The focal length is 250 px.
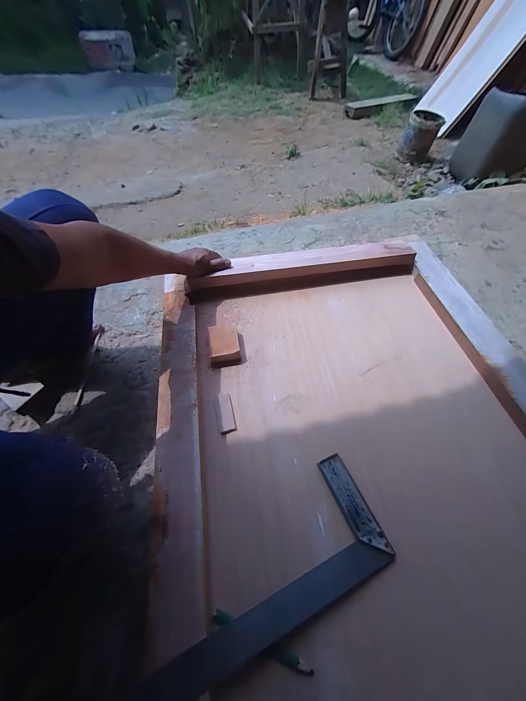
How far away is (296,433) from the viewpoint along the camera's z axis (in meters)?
0.478

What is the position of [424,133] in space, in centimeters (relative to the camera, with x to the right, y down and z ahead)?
(88.7, -119.2, 139.7)

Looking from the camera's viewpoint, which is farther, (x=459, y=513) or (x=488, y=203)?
(x=488, y=203)

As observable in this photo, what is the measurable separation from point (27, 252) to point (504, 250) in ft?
4.008

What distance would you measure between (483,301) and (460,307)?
0.214 meters

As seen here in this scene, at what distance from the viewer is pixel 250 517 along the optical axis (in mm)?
416

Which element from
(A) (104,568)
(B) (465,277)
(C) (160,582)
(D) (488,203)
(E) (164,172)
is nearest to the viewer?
(C) (160,582)

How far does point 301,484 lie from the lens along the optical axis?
436 mm

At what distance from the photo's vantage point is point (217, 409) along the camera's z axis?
0.504 meters

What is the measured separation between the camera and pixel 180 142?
1787mm

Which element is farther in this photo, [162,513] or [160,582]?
[162,513]

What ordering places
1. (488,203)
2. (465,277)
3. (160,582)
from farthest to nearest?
(488,203)
(465,277)
(160,582)

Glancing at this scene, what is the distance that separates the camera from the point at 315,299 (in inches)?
26.11

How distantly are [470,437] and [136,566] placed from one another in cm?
62.6

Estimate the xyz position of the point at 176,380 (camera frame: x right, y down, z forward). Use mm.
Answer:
(-175, 60, 514)

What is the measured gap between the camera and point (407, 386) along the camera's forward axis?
0.522 m

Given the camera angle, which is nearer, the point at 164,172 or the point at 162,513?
the point at 162,513

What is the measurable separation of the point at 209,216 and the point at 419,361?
1.095 metres

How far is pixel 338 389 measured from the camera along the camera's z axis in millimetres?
524

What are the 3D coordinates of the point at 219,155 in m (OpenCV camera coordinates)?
(-0.292, -1.299, 1.693)

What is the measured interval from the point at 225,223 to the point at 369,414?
3.384ft

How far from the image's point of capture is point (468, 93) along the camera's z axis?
62.97 inches

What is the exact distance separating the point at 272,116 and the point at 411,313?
7.647 feet
